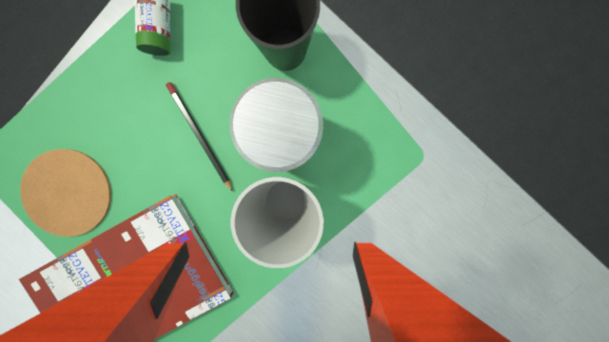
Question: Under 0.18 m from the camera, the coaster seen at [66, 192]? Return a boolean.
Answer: false

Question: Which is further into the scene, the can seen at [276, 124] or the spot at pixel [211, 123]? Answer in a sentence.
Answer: Looking at the can seen at [276, 124] and the spot at pixel [211, 123], the one further back is the spot at pixel [211, 123].

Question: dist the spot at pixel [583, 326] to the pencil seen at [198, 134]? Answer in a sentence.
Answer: The Euclidean distance from the spot at pixel [583, 326] to the pencil seen at [198, 134] measures 0.532 m.

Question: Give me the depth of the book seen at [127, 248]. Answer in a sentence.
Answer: The camera sees the book seen at [127, 248] at a depth of 0.308 m.

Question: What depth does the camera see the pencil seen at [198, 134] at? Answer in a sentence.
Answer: The distance from the camera to the pencil seen at [198, 134] is 0.307 m.

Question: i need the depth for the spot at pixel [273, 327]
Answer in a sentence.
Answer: Seen from the camera, the spot at pixel [273, 327] lies at a depth of 0.332 m.

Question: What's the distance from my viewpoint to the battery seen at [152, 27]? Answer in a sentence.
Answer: As far as I can tell, the battery seen at [152, 27] is 0.276 m from the camera.

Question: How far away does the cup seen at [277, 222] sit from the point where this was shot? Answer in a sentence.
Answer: The z-distance from the camera to the cup seen at [277, 222] is 0.302 m.

